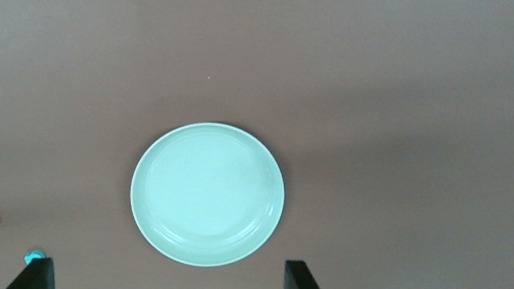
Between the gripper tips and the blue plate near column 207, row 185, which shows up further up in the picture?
The blue plate near column 207, row 185.
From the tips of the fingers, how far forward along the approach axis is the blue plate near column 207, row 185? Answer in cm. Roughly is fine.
36 cm.
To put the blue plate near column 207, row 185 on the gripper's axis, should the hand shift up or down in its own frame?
Down.
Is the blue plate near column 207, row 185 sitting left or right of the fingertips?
Right.
